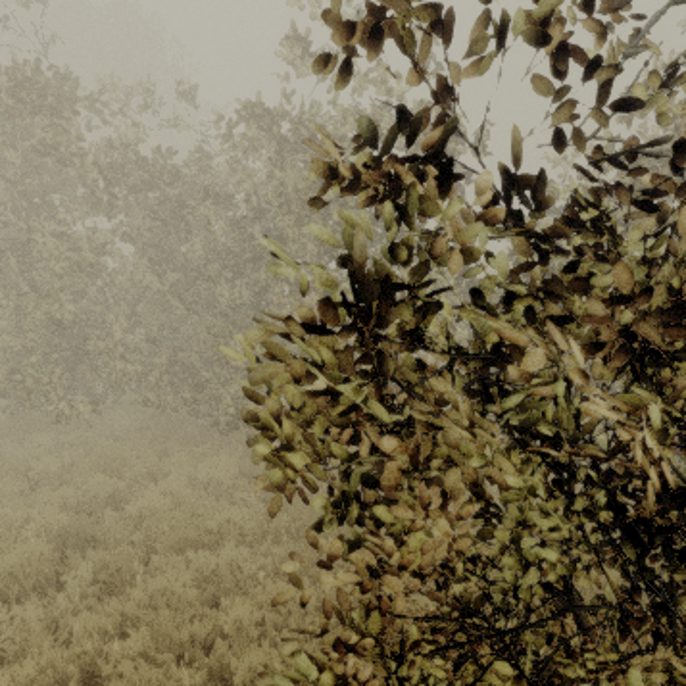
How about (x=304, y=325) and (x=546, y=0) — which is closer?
(x=304, y=325)

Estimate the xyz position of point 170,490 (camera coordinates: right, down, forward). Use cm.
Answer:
(-276, 241, 975)

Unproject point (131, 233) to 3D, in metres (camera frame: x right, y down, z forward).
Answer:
(-3.82, -1.87, 12.01)

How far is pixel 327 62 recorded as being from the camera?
4.73ft

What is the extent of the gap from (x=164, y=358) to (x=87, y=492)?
3.27m

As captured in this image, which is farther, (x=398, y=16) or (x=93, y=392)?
(x=93, y=392)

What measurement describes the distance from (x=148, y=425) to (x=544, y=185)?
1256 centimetres

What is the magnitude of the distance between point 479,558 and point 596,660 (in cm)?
56

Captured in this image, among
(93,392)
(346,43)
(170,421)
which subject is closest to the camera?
(346,43)

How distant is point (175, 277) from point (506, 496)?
11.3m

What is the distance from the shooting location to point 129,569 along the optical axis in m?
7.07

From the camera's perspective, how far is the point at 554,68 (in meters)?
1.61

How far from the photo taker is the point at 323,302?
3.81ft

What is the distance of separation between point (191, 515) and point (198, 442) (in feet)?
13.6

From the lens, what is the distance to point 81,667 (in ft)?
18.5

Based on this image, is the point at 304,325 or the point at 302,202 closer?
the point at 304,325

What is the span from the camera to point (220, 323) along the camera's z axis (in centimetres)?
1170

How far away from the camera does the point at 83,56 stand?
31543 millimetres

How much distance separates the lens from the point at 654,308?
1.66 metres

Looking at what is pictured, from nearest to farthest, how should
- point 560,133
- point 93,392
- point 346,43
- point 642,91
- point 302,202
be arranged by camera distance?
point 346,43 < point 560,133 < point 642,91 < point 302,202 < point 93,392

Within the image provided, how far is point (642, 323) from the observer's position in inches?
55.2

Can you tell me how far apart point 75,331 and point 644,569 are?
1216cm
